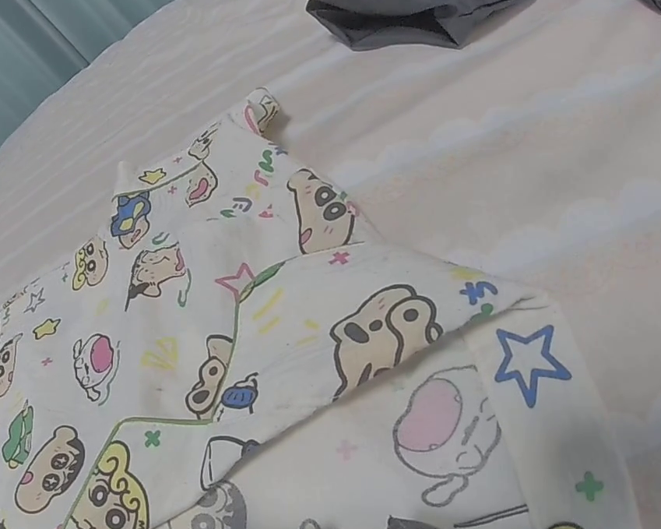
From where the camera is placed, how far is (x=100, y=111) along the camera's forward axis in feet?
1.845

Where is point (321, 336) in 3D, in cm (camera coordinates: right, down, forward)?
(-0.3, 2.6, 14.9)

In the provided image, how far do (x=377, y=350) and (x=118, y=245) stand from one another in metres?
0.211

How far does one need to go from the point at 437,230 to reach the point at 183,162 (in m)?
0.214

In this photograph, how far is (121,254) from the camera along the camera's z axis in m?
0.257

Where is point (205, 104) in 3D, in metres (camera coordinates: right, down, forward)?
(-0.112, -0.159, 0.374)

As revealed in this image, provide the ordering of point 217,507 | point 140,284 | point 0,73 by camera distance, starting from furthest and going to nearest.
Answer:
point 0,73
point 140,284
point 217,507

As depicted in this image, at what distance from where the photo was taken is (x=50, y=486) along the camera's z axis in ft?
0.497

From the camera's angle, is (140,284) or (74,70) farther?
(74,70)

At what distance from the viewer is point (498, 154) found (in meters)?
0.196

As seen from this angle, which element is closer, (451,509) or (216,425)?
(451,509)

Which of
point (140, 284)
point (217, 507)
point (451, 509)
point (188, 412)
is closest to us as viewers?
point (451, 509)

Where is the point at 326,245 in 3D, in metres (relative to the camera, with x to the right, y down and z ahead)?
(-0.001, -0.008, 0.180)

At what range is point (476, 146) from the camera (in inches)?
7.99

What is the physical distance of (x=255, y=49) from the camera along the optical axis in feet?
1.344

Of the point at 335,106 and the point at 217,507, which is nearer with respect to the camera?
the point at 217,507

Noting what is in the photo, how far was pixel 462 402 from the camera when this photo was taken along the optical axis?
0.133 meters

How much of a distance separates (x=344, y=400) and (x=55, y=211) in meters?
0.417

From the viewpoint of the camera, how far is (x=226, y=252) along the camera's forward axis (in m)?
0.192

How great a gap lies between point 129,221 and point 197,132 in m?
0.112

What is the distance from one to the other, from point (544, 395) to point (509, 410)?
0.012 meters

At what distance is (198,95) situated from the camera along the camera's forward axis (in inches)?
15.77

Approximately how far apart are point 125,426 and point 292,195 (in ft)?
0.443
